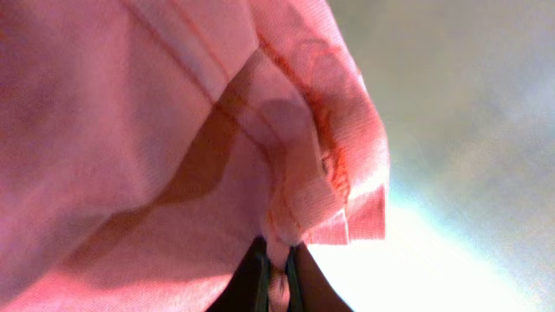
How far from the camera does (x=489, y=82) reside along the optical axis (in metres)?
0.096

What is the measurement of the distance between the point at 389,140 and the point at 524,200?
0.075 m

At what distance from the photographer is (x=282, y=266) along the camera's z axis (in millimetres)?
81

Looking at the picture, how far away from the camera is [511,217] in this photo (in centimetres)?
12.0

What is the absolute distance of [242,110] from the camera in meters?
0.084

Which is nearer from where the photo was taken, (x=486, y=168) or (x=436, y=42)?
(x=436, y=42)

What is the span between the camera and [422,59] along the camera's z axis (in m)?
0.088

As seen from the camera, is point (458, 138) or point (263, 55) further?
point (458, 138)

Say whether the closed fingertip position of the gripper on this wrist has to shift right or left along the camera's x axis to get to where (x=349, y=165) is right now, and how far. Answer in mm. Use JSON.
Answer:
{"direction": "right", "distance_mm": 25}

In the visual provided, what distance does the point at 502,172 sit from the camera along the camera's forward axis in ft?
0.362

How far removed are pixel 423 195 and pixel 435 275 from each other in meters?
0.042

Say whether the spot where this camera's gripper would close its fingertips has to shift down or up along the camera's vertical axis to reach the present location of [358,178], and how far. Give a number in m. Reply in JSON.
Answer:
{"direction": "up", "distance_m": 0.027}

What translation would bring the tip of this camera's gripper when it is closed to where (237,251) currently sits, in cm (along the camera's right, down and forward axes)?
(-1.3, -0.2, 0.0)

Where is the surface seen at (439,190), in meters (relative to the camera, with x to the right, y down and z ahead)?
(0.062, 0.013, 0.106)

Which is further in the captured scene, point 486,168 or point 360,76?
point 486,168

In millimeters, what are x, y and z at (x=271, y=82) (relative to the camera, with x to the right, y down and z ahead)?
(-1, -21, 81)

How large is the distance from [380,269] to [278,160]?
0.065 meters

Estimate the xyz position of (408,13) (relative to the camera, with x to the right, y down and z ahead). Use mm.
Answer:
(40, -42, 83)

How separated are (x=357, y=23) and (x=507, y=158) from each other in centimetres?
8.3

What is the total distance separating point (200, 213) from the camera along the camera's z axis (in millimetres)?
90

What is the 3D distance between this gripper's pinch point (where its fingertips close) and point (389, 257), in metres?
0.049

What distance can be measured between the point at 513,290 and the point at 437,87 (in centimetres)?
11.7

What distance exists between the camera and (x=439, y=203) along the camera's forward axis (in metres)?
0.108

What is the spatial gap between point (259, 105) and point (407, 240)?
0.080m

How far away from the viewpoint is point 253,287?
62 millimetres
